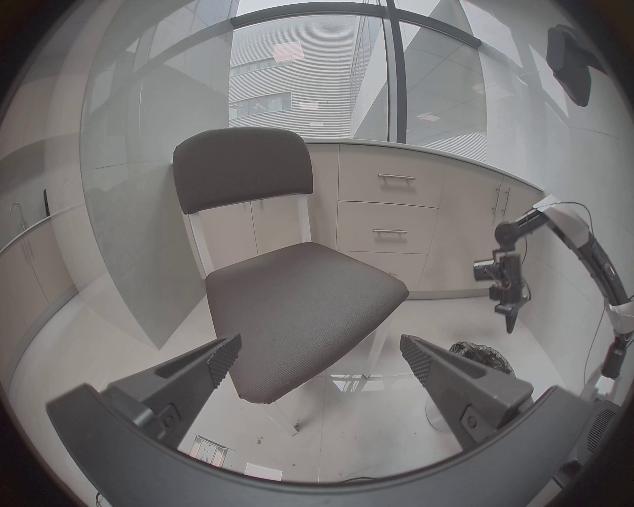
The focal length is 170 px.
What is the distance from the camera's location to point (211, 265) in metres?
0.437

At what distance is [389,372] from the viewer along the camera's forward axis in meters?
0.565

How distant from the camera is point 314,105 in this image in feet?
3.036

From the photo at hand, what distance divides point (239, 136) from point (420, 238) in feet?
2.595

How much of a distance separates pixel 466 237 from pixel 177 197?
1461mm

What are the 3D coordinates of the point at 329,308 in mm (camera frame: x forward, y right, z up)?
(290, 22, -93)

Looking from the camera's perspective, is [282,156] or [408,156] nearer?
[282,156]

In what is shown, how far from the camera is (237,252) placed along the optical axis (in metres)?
0.821

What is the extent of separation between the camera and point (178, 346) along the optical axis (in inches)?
24.34

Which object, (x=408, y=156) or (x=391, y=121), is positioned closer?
(x=408, y=156)

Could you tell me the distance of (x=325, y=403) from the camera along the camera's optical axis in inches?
18.57

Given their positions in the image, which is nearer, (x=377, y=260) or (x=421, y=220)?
(x=421, y=220)

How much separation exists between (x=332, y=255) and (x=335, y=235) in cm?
28.0

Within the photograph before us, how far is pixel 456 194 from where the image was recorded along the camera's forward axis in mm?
601

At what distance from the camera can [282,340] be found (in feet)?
0.759

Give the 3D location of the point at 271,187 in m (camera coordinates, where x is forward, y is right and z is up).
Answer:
(0.456, -0.126, 0.190)

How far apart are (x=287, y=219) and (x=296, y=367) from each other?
2.021ft

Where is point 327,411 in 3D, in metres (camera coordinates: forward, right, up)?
(0.447, 0.034, -0.521)

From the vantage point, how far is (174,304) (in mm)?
704

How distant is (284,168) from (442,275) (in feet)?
2.971

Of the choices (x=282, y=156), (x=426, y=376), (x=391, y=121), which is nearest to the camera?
(x=426, y=376)

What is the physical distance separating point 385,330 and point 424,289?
575 mm

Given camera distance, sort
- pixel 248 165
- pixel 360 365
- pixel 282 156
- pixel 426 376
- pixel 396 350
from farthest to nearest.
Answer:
pixel 396 350 > pixel 360 365 > pixel 282 156 > pixel 248 165 > pixel 426 376
